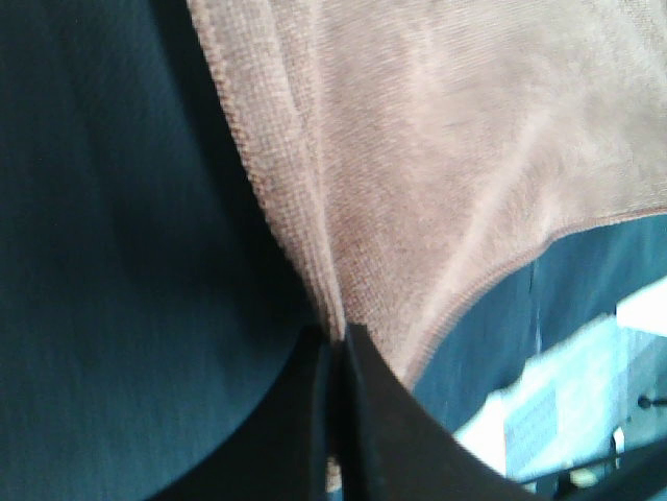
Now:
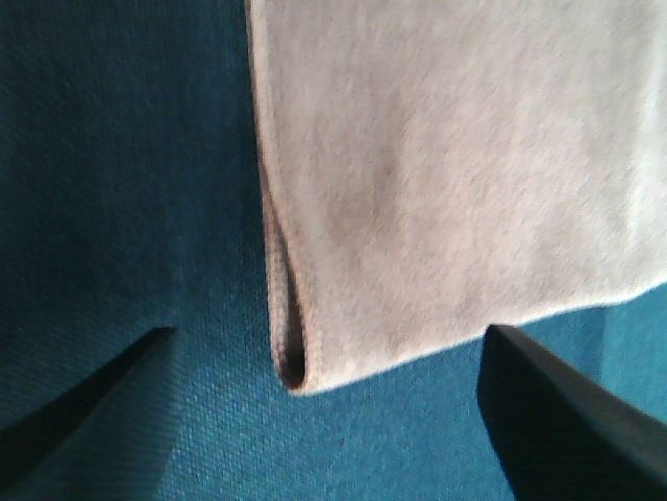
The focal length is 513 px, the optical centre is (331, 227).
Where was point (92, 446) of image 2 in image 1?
on the gripper
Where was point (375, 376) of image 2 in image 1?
out of view
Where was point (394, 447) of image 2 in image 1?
out of view
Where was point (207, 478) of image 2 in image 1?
out of view
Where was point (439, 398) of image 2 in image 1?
out of view
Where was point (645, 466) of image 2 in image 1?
on the gripper
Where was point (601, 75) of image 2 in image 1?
out of view
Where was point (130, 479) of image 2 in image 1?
on the gripper
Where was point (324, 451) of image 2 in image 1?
out of view
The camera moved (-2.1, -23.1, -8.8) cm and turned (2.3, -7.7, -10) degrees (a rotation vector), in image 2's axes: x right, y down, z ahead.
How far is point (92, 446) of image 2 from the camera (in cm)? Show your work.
Same point in image 1: it moves with the camera, so can't triangulate
Depth by eye ≈ 7.6 cm
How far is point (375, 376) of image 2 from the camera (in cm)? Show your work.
Same point in image 1: out of view, so can't triangulate
Depth by eye ≈ 18.7 cm
